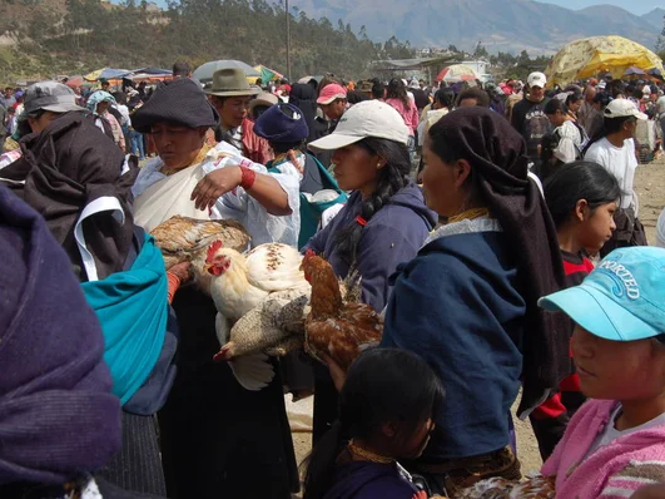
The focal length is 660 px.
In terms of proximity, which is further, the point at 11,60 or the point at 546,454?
the point at 11,60

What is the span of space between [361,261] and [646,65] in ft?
107

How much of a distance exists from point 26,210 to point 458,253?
3.92ft

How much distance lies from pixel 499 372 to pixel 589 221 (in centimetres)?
133

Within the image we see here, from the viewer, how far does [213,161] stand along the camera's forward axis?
9.80 feet

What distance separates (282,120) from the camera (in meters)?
4.89

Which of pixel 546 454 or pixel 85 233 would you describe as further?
pixel 546 454

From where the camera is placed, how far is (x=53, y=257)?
3.82ft

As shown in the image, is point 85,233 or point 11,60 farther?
point 11,60

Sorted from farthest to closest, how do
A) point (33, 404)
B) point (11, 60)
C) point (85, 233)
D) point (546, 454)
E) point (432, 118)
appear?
point (11, 60) > point (432, 118) > point (546, 454) > point (85, 233) > point (33, 404)

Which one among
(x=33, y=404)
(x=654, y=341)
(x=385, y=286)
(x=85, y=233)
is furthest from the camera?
(x=385, y=286)

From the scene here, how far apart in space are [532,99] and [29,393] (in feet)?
29.0

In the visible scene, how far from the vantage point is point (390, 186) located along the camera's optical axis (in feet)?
9.12

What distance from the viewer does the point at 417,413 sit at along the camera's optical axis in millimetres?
1861

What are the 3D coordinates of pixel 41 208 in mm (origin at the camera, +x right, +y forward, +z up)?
(-850, 1957, 119)

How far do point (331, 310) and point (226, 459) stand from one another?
1030 millimetres

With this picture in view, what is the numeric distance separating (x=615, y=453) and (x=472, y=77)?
30.1 metres

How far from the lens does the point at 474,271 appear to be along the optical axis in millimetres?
1946

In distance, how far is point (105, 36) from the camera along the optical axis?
74052 millimetres

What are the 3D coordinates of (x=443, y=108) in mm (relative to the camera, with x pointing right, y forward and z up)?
(1609, 9564, 2033)

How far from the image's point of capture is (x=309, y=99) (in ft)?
30.6

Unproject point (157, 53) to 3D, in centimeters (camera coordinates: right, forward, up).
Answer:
(-1967, 7485, 2200)

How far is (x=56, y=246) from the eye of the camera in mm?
1205
